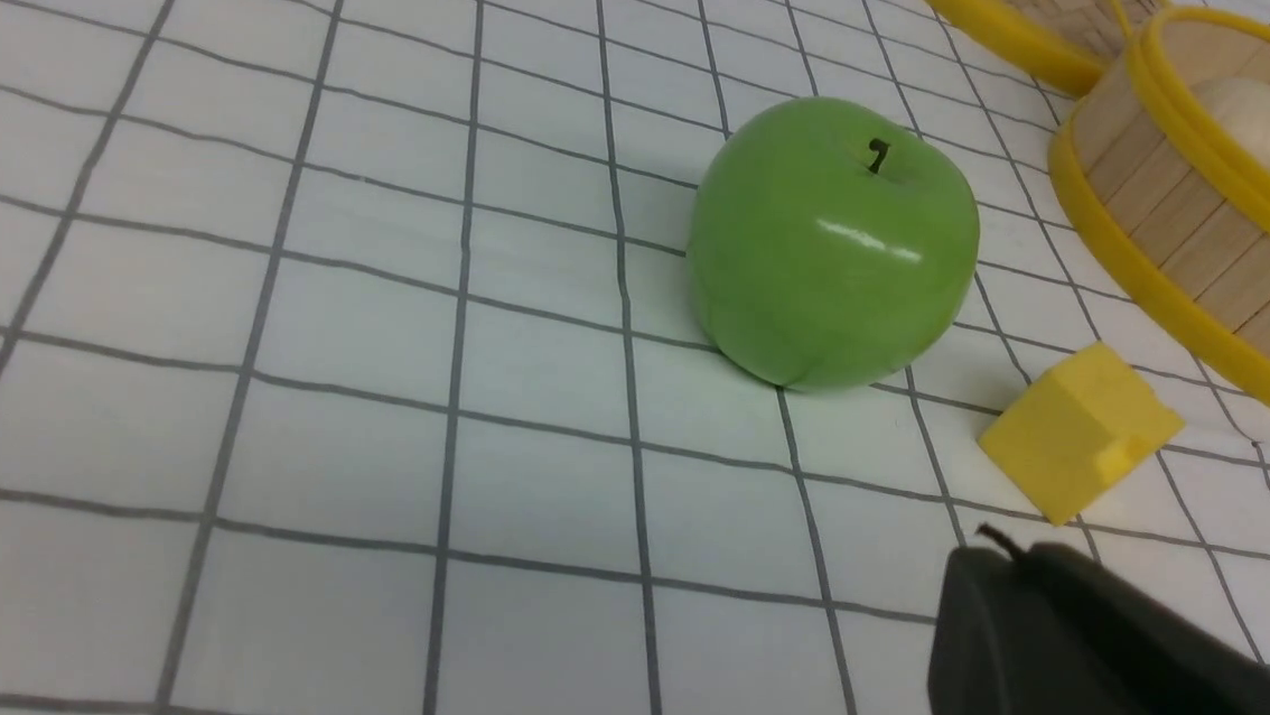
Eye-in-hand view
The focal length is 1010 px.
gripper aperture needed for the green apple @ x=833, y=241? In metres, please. 0.073m.
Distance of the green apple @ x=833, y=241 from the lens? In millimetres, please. 240mm.
